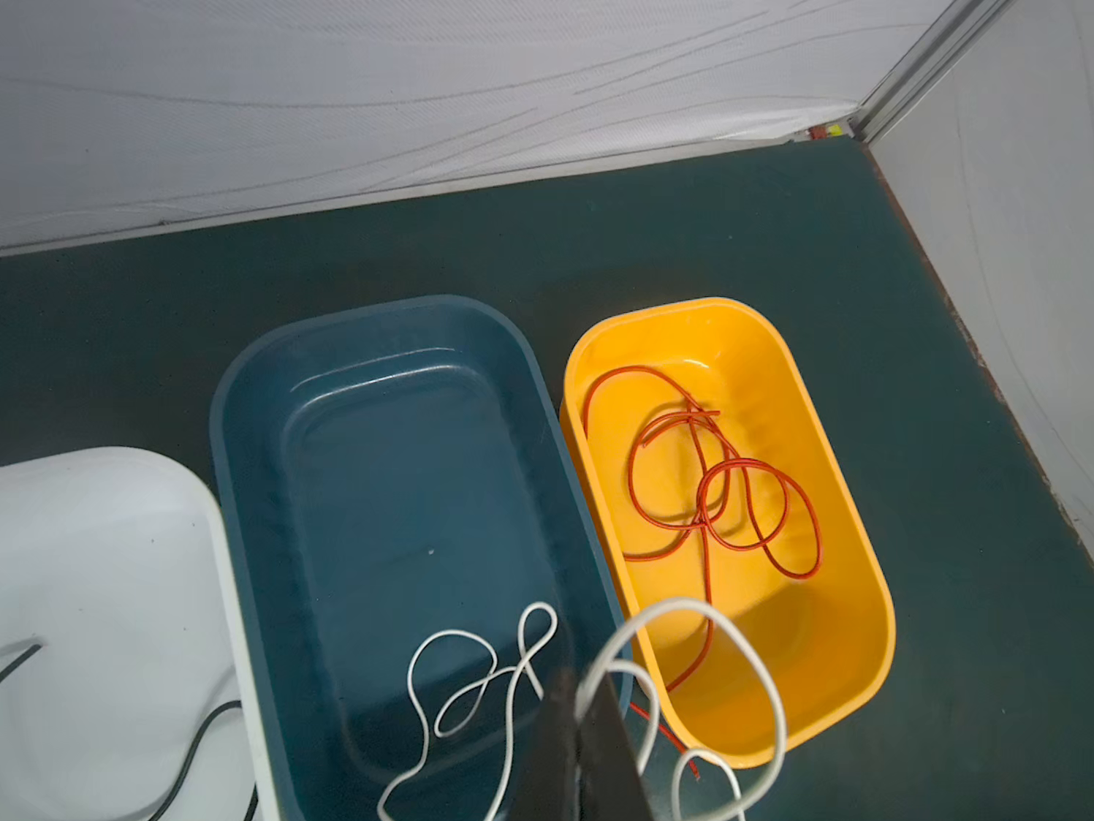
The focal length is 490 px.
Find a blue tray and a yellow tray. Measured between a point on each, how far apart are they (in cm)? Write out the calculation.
Blue tray: at (407, 519), depth ≈ 30.2 cm
Yellow tray: at (821, 629), depth ≈ 33.2 cm
Offset across the image ≈ 28.0 cm
Depth offset = 33.2 − 30.2 = 3.0 cm
Distance = √(offset across the image² + depth offset²) = √(28.0² + 3.0²) = 28.2 cm
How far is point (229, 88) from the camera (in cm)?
27.1
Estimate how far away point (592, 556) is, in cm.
26.3
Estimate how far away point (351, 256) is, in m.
0.343
